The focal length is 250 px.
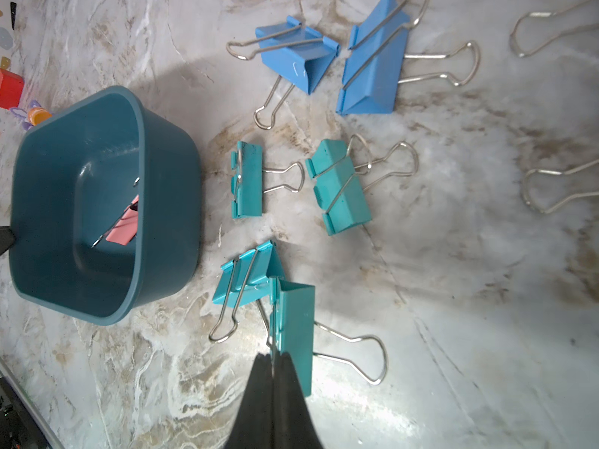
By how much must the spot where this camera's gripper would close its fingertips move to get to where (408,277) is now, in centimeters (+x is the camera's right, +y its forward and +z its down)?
(7.0, 5.5, -2.2)

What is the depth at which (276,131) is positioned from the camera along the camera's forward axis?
7.44 inches

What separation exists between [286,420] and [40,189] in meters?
0.377

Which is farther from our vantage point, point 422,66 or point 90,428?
point 90,428

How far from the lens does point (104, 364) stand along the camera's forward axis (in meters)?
0.273

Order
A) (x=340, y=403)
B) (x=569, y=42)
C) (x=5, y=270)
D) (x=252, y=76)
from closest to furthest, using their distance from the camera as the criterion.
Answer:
(x=569, y=42) → (x=340, y=403) → (x=252, y=76) → (x=5, y=270)

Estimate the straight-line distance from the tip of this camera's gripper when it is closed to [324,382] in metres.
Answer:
0.089

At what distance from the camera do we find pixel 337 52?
16.9cm

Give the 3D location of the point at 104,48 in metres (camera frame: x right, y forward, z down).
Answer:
(-0.252, 0.298, -0.212)

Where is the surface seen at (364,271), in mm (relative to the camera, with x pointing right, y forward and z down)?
(39, 160, 27)

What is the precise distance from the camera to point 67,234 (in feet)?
0.952

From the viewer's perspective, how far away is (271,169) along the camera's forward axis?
0.188 m

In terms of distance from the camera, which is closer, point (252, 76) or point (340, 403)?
point (340, 403)

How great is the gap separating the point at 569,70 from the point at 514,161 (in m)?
0.041

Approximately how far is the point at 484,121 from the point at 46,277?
41.0cm

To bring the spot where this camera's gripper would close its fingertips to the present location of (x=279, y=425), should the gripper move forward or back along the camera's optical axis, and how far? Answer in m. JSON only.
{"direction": "back", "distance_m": 0.032}

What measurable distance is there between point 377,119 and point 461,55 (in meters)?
0.048

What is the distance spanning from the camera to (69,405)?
0.304 metres

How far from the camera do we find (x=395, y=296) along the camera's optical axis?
0.153 metres

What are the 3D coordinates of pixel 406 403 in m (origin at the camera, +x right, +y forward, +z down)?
(0.059, 0.148, 0.093)

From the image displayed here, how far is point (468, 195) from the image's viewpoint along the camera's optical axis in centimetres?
14.1

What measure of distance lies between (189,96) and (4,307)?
1.817 feet

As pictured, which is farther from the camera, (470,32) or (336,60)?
(336,60)

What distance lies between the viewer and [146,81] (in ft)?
0.846

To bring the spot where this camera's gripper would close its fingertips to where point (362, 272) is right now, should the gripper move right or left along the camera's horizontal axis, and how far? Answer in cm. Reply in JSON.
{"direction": "right", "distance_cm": 4.7}

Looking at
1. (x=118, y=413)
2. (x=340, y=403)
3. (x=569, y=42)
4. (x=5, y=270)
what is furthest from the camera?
(x=5, y=270)

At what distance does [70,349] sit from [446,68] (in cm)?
47.9
